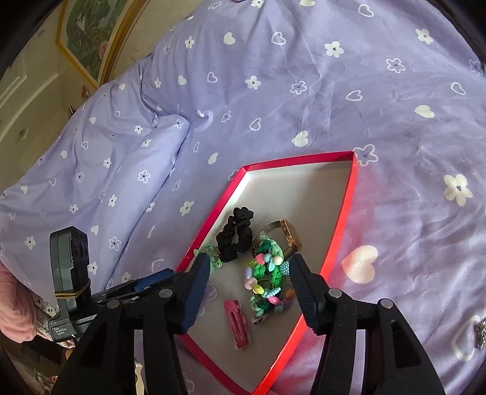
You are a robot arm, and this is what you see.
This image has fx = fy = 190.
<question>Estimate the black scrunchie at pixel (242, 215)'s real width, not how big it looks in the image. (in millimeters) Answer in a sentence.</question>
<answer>The width of the black scrunchie at pixel (242, 215) is 83 mm.</answer>
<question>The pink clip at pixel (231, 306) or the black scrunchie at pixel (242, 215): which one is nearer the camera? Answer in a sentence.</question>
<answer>Comparing the pink clip at pixel (231, 306) and the black scrunchie at pixel (242, 215), the smaller distance from the camera belongs to the pink clip.</answer>
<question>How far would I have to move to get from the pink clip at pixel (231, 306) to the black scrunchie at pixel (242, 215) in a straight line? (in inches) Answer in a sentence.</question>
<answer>Taking depth into account, the pink clip at pixel (231, 306) and the black scrunchie at pixel (242, 215) are 5.0 in apart.</answer>
